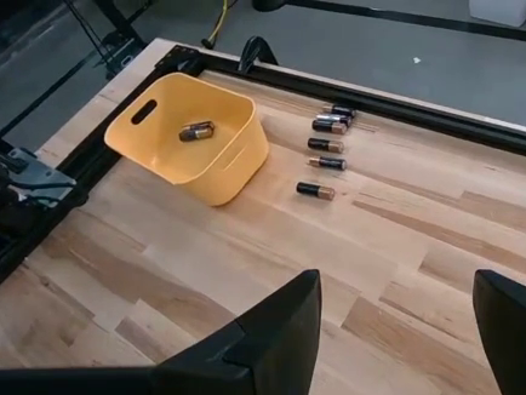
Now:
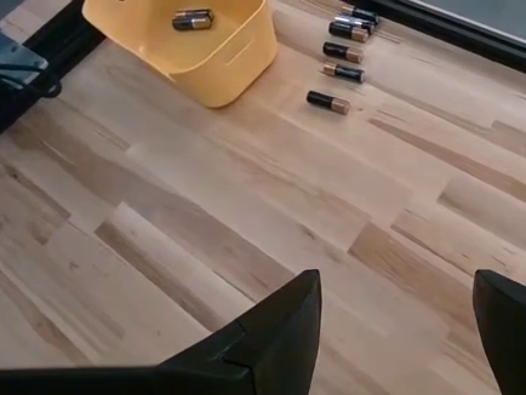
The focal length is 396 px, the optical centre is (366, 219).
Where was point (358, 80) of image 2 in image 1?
[340, 168]
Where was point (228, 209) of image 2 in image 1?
[232, 296]
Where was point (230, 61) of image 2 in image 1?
[227, 166]
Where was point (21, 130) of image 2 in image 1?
[52, 241]
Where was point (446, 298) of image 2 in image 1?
[435, 362]
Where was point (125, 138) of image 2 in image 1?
[141, 241]
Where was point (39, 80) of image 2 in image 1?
[71, 195]
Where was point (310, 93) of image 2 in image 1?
[299, 184]
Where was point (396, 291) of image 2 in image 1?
[388, 359]
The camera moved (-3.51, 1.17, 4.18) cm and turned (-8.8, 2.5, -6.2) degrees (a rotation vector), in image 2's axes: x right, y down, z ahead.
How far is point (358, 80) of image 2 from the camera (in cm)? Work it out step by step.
In image 1: (340, 168)
Lens distortion: small
With the camera's turn undone = (340, 168) rotated by (8.8, -2.5, 6.2) degrees = (331, 101)
Parallax in x = 331 - 358 = -27 px
Pixels from centre = 331 - 366 = -35 px
Depth = (focal length · move right - pixels from centre · move ahead) / parallax = (396 · (-3.51) - (-35) · 4.18) / (-27) = (-1389.96 - (-146.3)) / (-27) = -1243.66 / (-27) = 46.1 cm
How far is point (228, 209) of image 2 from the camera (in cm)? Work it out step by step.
In image 1: (232, 296)
Lens distortion: small
With the camera's turn undone = (232, 296) rotated by (8.8, -2.5, 6.2) degrees = (210, 219)
Parallax in x = 210 - 228 = -18 px
Pixels from centre = 210 - 366 = -156 px
Depth = (focal length · move right - pixels from centre · move ahead) / parallax = (396 · (-3.51) - (-156) · 4.18) / (-18) = (-1389.96 - (-652.08)) / (-18) = -737.88 / (-18) = 41.0 cm
